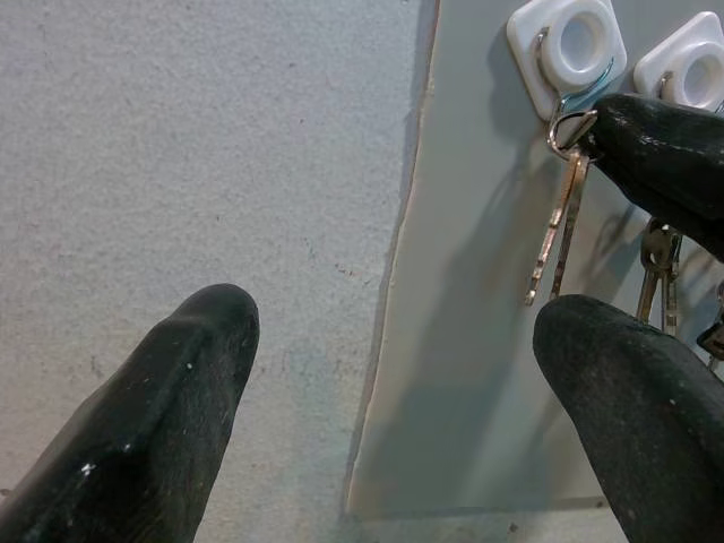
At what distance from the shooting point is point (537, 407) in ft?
0.703

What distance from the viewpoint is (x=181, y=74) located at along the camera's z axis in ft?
0.466

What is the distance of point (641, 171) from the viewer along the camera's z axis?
5.61 inches

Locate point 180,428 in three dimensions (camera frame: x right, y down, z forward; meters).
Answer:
(-0.025, 0.021, 0.063)

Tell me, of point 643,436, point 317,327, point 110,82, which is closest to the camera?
point 643,436

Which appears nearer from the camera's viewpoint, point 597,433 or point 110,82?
point 597,433

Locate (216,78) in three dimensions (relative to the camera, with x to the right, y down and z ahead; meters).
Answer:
(-0.047, -0.062, 0.145)

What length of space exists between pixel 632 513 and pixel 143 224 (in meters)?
0.149

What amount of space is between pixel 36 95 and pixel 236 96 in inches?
2.24

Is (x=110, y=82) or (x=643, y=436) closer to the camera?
(x=643, y=436)

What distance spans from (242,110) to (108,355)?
0.096m

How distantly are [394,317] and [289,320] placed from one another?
0.042 metres

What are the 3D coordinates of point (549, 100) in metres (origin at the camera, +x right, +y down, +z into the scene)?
(0.069, -0.065, 0.171)

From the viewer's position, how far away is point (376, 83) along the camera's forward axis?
15.8 centimetres

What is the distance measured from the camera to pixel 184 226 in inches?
6.05

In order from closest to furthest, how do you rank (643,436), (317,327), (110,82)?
(643,436)
(110,82)
(317,327)

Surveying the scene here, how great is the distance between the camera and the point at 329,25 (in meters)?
0.150

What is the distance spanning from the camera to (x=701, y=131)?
133 mm

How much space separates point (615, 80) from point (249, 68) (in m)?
0.139

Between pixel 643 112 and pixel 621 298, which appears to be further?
pixel 621 298

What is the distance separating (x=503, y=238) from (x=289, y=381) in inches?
4.05

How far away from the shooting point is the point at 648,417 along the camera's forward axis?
66mm

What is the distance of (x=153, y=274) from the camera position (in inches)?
6.11
